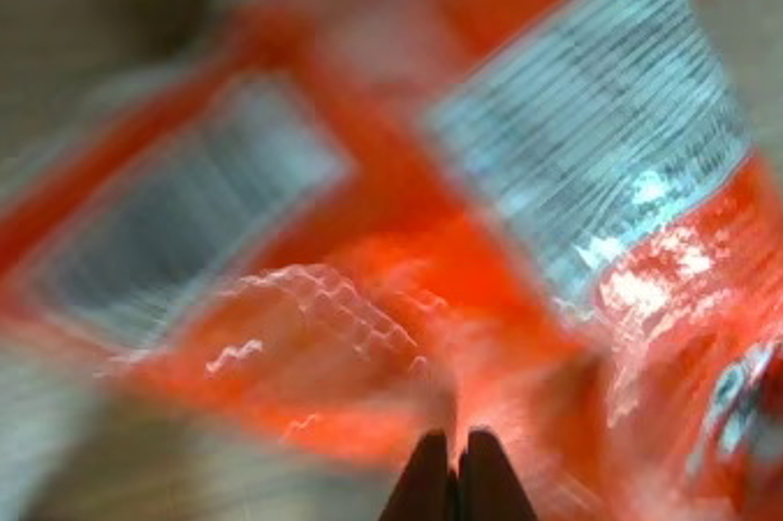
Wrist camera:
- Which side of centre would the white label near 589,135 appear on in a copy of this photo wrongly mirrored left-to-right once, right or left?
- left
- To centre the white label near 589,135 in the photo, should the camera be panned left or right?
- right
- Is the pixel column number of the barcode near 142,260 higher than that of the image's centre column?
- no
